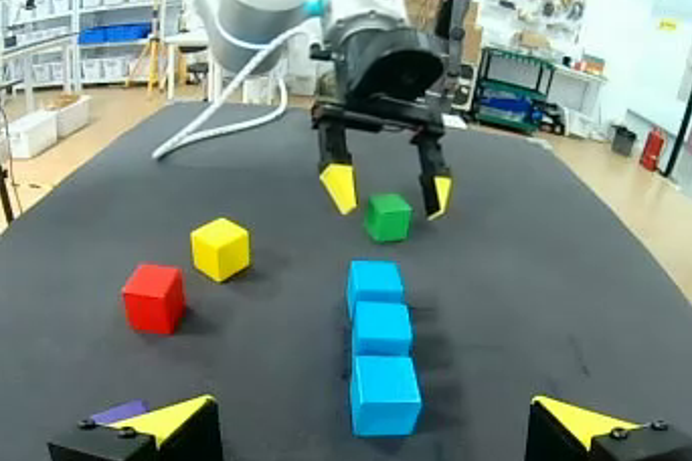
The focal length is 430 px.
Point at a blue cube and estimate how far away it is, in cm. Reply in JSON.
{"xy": [383, 385], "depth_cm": 19.7}
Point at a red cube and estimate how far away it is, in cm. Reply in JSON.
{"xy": [154, 290], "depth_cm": 22.2}
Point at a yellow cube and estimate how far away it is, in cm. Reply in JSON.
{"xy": [221, 243], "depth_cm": 27.4}
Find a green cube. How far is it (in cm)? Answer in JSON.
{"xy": [387, 219], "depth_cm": 35.5}
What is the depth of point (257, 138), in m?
0.536
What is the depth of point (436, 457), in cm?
19.7
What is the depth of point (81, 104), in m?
2.532
